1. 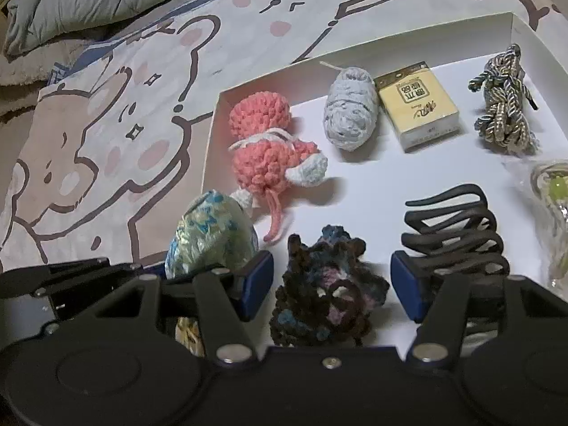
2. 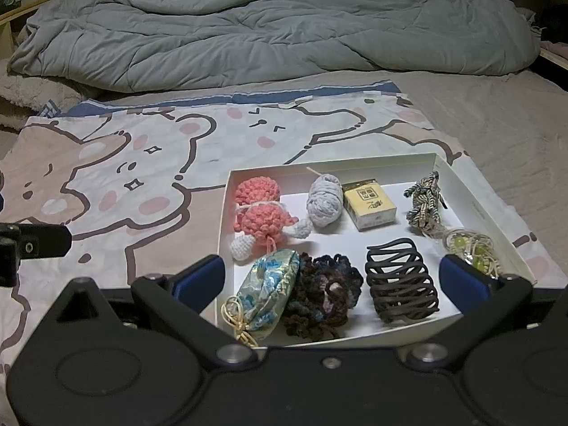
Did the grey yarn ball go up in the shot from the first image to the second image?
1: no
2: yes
1

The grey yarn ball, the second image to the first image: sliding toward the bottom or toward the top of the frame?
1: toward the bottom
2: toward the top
2

